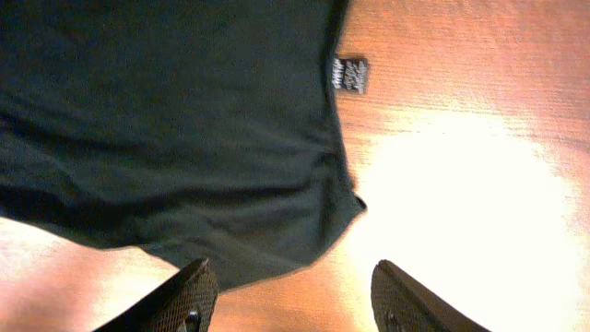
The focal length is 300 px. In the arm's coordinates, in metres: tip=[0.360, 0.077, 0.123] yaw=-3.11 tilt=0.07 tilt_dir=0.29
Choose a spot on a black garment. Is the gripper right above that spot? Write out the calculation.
Black garment: pixel (172, 148)
Where the gripper would land: (306, 135)
Error right in the picture ≈ -0.101 m
Error up in the picture ≈ -0.014 m
Picture right, in the arm's axes = (cos(yaw), sin(yaw)) = (cos(-3.11), sin(-3.11)) = (-1.000, -0.032)
Picture up, in the arm's axes = (-sin(yaw), cos(yaw)) = (0.032, -1.000)
Move = error right × picture right + error up × picture up = -0.101 × (-1.000, -0.032) + (-0.014) × (0.032, -1.000) = (0.101, 0.017) m
Goal = tip + move = (0.360, 0.077) + (0.101, 0.017) = (0.461, 0.094) m
Distance to move = √(0.101² + 0.017²) = 0.102 m
Lined up (within 0.02 m)? 0.102 ≥ 0.02, so no
